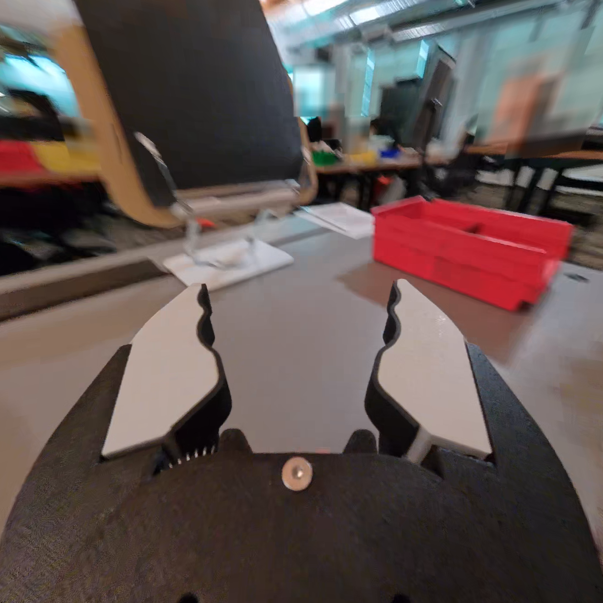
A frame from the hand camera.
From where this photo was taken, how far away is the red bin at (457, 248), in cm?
Roughly 41.6 cm.

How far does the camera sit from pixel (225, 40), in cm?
Its depth is about 38.9 cm.

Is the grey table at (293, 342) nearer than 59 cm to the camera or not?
Yes.

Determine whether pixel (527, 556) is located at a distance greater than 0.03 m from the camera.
Yes.

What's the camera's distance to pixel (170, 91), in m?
Depth: 0.343 m.

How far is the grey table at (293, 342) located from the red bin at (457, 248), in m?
Roughly 0.312 m.

